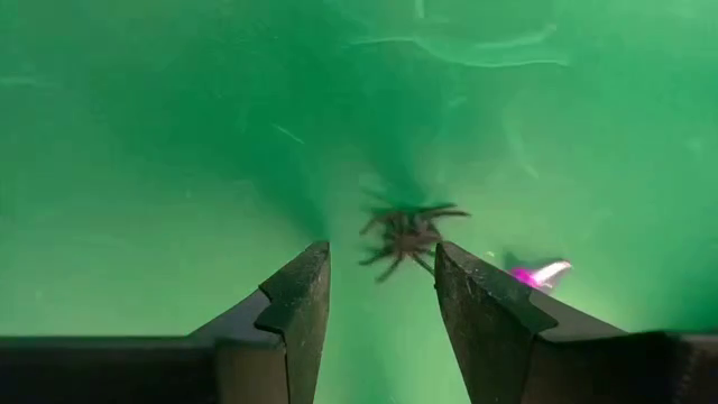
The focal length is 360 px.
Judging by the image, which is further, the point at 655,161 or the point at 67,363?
the point at 655,161

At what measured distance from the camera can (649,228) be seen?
0.405 feet

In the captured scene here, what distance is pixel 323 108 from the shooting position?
0.301 feet

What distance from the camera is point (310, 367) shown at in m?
0.079

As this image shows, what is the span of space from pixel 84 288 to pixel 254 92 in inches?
3.05

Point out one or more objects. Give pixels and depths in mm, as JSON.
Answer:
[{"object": "black spider", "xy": [405, 233], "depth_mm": 111}]

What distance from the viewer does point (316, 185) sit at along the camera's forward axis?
0.101 m

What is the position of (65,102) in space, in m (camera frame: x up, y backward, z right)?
(0.022, -0.084, -0.068)

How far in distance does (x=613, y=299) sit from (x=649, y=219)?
0.112 feet

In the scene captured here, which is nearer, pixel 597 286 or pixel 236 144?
pixel 236 144

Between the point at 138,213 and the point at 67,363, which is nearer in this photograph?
the point at 67,363

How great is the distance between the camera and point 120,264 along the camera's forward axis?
0.340 ft

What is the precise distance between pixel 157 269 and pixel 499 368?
94 millimetres

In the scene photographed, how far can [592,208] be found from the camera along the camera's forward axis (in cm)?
11.6

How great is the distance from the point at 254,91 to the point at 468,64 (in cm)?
5.3

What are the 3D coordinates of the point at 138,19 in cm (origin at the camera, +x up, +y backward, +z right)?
(3.9, -7.8, -4.7)

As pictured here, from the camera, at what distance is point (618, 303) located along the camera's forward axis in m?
0.138

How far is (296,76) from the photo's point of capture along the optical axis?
88 mm
